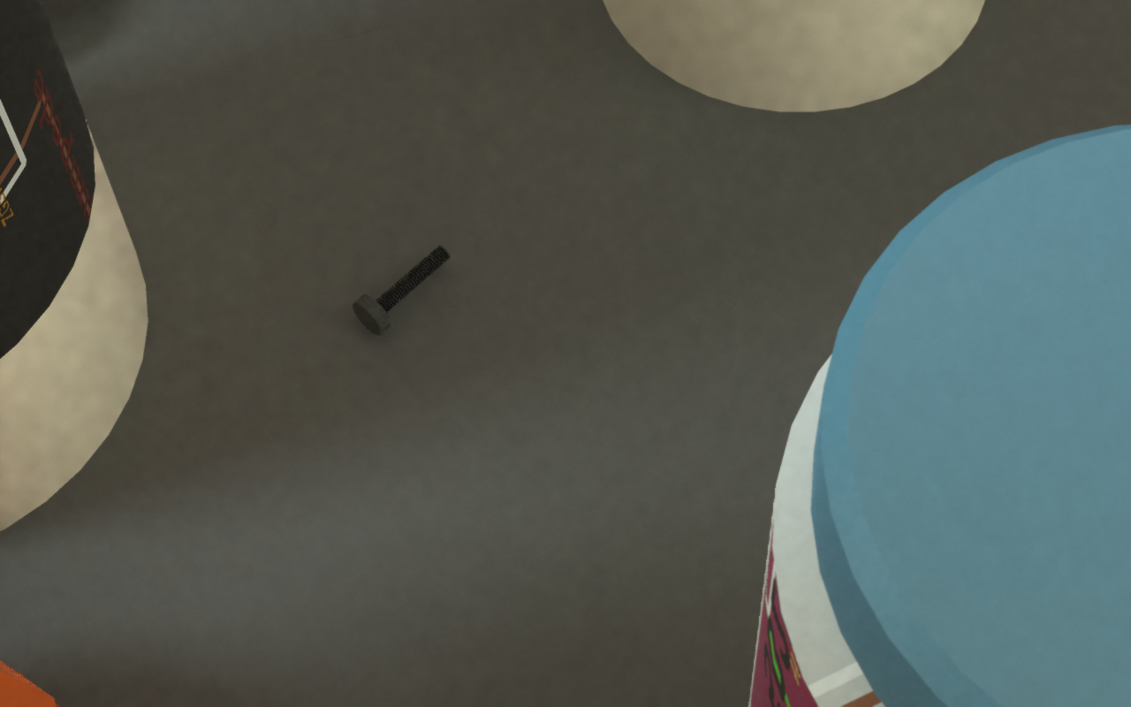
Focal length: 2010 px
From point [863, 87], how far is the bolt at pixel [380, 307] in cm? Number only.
9.8
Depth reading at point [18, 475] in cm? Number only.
32.1
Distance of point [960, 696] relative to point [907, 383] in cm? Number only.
2.6
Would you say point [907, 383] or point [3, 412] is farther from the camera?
point [3, 412]
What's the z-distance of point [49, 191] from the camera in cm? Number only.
29.4
